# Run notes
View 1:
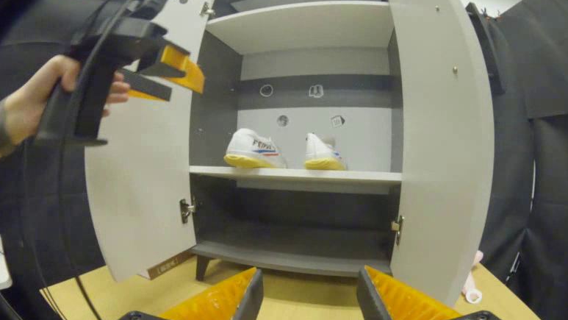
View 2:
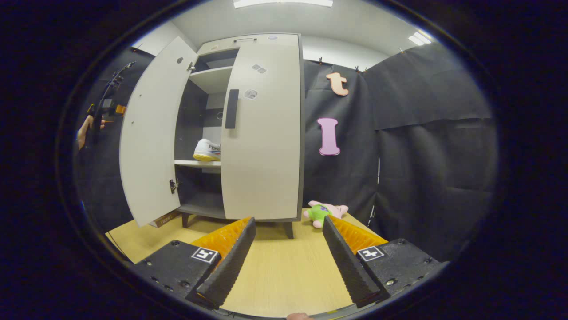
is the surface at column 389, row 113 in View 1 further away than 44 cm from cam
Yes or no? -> Yes
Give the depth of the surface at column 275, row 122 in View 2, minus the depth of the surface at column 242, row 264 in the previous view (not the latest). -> -17.6 cm
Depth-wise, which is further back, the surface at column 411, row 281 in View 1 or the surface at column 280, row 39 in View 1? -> The surface at column 280, row 39 in View 1
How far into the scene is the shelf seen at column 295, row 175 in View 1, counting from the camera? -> 44.7 cm
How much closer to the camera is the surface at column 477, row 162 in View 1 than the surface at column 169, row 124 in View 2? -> 25.3 cm
